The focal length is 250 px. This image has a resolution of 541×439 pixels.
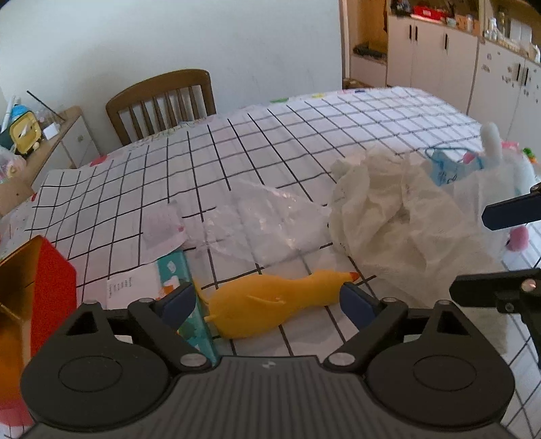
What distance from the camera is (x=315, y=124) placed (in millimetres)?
385

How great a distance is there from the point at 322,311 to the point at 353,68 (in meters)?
3.192

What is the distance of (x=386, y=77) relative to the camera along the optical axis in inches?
83.21

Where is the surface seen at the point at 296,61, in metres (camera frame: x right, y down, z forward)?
(0.138, -0.794, 1.040)

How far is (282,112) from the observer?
427 millimetres

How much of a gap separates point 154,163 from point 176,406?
1.252ft

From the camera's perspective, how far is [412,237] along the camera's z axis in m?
0.167

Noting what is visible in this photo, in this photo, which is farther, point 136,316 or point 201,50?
point 201,50

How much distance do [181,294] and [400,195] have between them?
0.233 meters

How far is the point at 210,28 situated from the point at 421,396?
46.47 inches

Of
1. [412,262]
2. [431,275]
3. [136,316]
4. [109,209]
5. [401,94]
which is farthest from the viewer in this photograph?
[401,94]

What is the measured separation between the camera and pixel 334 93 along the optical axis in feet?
1.582

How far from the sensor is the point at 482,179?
0.157m

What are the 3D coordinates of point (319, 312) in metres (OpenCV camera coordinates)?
(0.039, 0.067, 0.182)

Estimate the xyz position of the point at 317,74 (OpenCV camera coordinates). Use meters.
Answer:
(0.255, -0.775, 1.127)

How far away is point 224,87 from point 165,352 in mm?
1172

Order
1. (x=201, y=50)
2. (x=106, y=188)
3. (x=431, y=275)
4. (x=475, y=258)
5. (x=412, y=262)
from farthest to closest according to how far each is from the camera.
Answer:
1. (x=201, y=50)
2. (x=106, y=188)
3. (x=412, y=262)
4. (x=431, y=275)
5. (x=475, y=258)

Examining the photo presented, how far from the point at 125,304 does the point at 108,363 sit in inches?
5.88

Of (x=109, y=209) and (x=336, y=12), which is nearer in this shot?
(x=109, y=209)

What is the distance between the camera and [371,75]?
2.307 metres

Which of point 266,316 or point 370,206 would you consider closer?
point 266,316

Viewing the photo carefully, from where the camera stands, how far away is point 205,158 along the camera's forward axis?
1.145 ft

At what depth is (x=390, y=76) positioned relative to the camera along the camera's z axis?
2.054 m
